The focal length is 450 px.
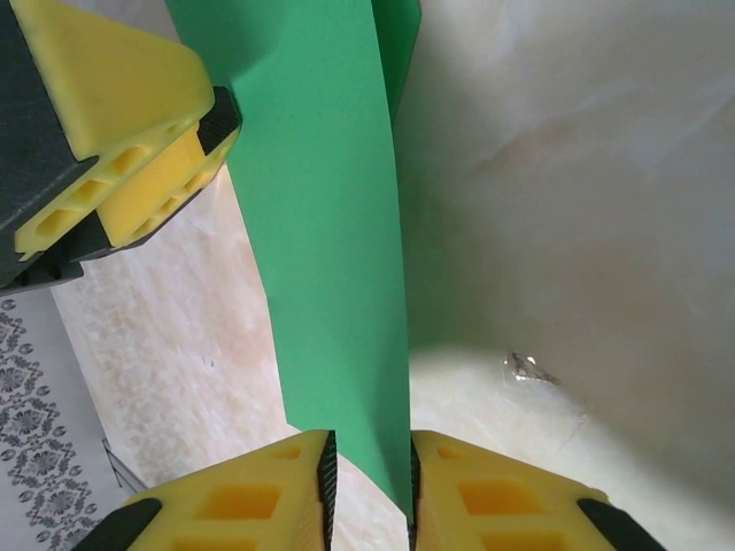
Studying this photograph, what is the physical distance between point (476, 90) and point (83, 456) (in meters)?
0.72

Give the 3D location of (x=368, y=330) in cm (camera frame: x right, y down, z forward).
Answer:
(0.0, 1.4, 12.4)

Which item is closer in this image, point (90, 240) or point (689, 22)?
point (689, 22)

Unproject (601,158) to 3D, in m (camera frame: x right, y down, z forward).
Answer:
(0.040, -0.021, 0.076)

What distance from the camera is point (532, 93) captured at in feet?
0.27

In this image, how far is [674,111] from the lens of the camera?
6.7cm

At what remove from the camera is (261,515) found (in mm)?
72

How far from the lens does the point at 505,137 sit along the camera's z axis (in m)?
0.09

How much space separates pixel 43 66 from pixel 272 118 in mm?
56

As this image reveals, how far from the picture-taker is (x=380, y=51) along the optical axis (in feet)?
0.33

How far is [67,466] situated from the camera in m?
0.59

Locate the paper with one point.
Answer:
(327, 230)

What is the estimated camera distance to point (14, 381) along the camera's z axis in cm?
55.7

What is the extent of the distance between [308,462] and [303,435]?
10 millimetres

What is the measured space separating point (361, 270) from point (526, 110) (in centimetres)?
5.6

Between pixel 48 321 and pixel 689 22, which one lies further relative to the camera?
pixel 48 321

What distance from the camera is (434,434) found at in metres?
0.09

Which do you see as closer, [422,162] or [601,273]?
[601,273]
